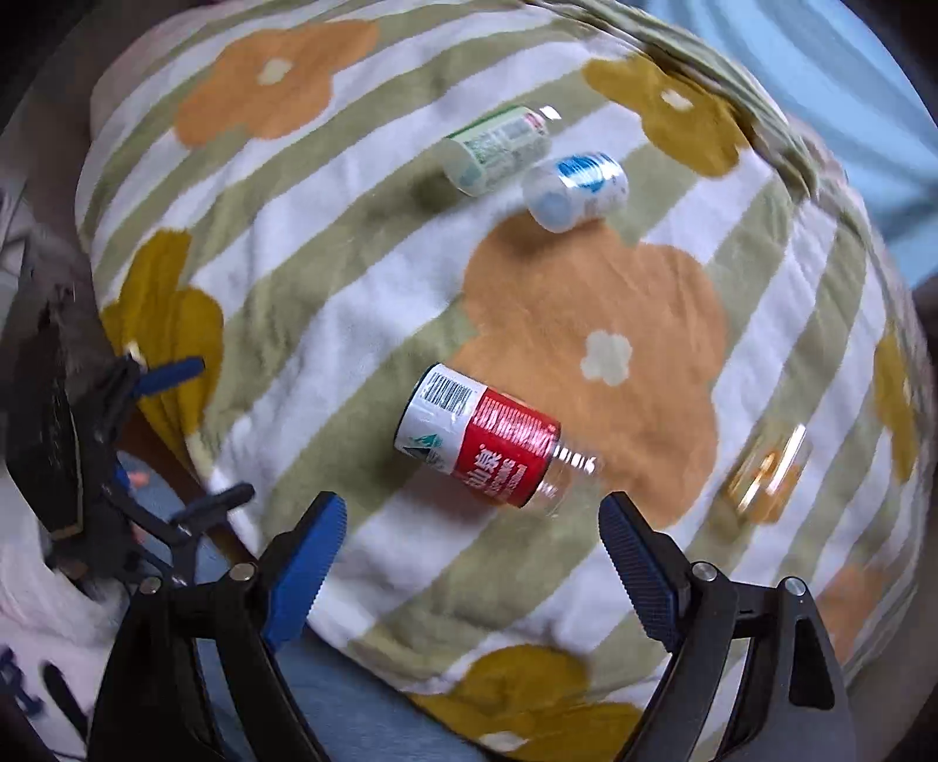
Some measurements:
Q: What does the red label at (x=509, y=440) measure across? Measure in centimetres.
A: Approximately 4.9cm.
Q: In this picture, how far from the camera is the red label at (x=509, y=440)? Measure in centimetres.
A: Approximately 19.3cm.
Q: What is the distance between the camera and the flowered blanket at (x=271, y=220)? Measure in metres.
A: Approximately 0.268m.
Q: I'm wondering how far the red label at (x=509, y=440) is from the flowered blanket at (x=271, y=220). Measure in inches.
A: Approximately 11.3in.
